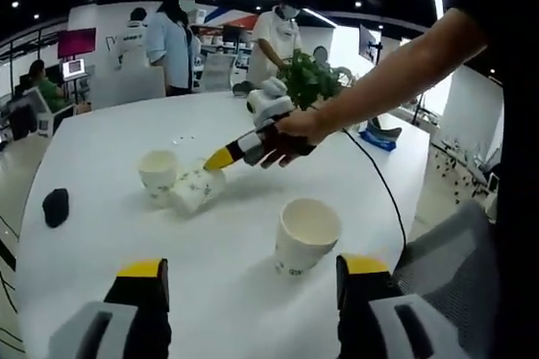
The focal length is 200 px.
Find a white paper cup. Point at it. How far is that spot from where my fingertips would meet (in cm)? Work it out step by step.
Where the fingertips would meet: pixel (247, 243), depth ≈ 12.4 cm
White paper cup: pixel (199, 186), depth ≈ 32.1 cm
Forward = object depth - fingertip depth = 32.1 - 12.4 = 19.7 cm
Right of the fingertips ≈ -8.1 cm
Down from the fingertips ≈ -1.6 cm
Straight-line distance = sqrt(forward^2 + right^2 + down^2) = sqrt(19.7^2 + (-8.1)^2 + (-1.6)^2) = 21.4 cm
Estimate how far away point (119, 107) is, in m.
0.830
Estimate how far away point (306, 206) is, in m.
0.239
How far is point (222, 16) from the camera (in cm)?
466.5
